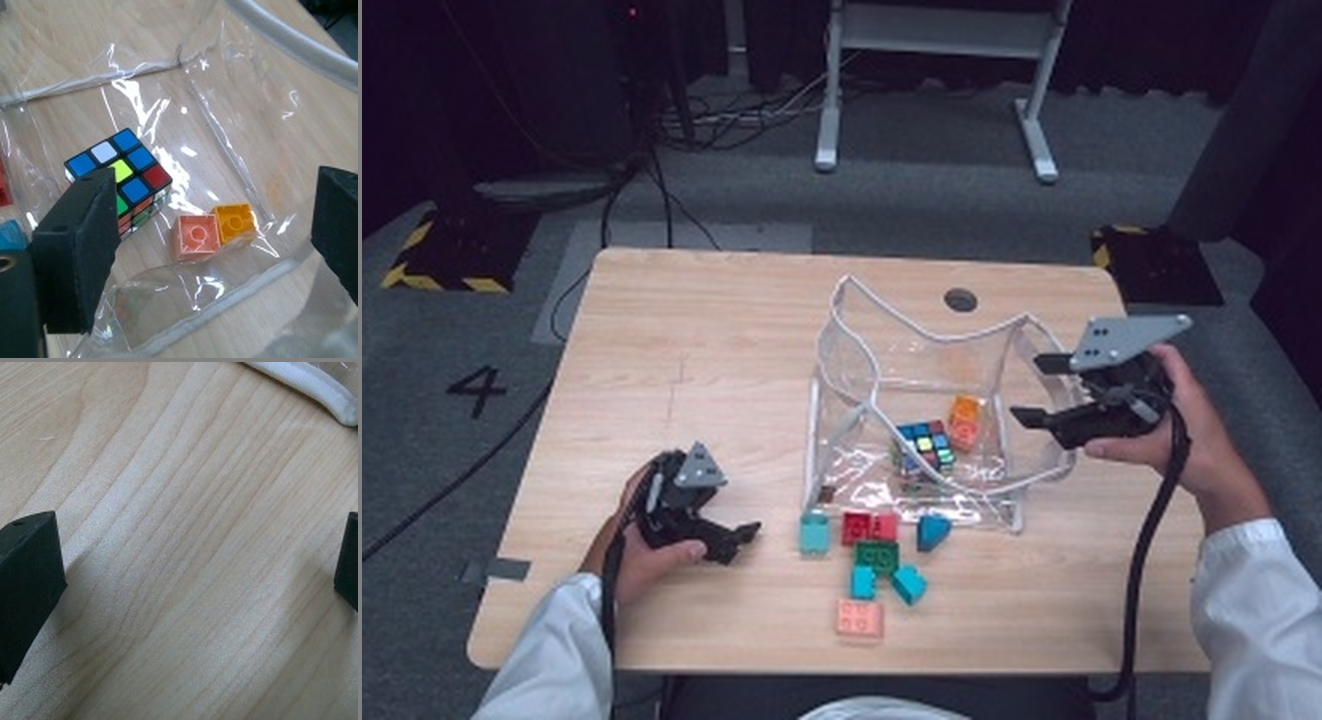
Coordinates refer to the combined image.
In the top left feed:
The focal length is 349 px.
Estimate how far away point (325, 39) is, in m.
0.477
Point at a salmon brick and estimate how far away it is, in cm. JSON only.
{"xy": [197, 237], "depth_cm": 27.2}
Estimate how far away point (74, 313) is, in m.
0.070
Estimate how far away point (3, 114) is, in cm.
30.7
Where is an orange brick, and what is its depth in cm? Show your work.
Location: (237, 221)
Edges: (231, 204), (238, 235)
Size in pixels = √((238 − 231)² + (235 − 204)²) = 32 px
Real size ≈ 2.6 cm
Distance from the camera = focal length × real size / size in pixels = 349 × 2.6 / 32 = 28.4 cm
